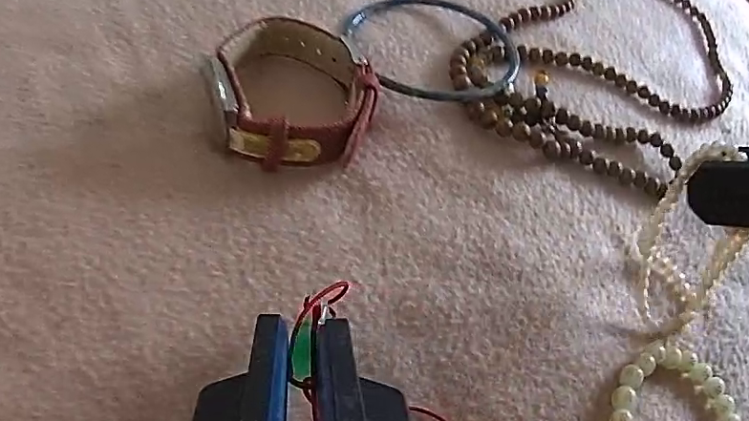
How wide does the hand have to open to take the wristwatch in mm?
53
